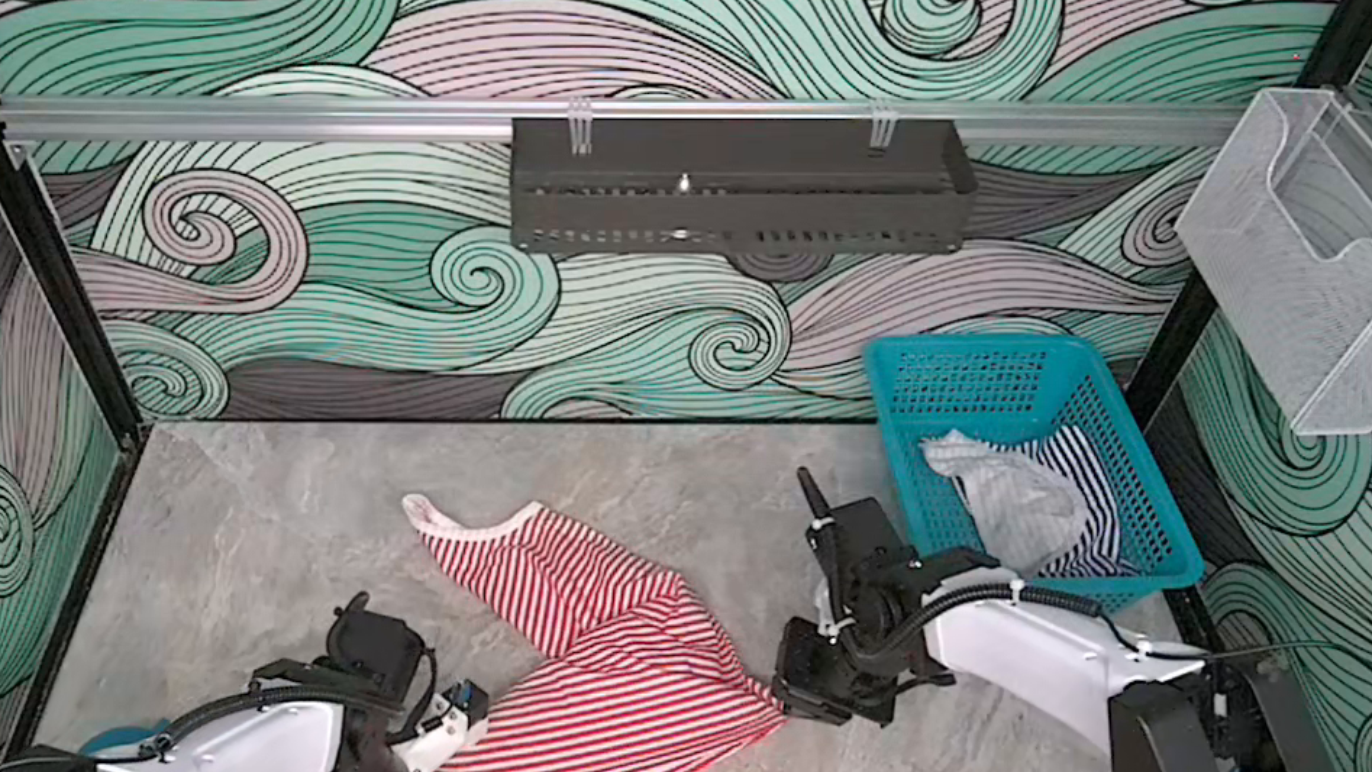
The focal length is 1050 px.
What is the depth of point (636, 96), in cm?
96.7
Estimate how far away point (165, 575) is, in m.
1.100
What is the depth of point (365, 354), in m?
1.224
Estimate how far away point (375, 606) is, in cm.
107.5
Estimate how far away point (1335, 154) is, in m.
0.900
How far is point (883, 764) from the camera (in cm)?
95.9
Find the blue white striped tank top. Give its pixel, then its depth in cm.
(1098, 554), 104.6 cm
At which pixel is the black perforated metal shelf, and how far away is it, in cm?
(881, 181), 97.0 cm
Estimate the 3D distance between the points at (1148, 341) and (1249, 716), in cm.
75.7
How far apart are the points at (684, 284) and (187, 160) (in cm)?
51.5
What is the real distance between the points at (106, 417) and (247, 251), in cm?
29.1
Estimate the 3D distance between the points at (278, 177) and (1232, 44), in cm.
88.5
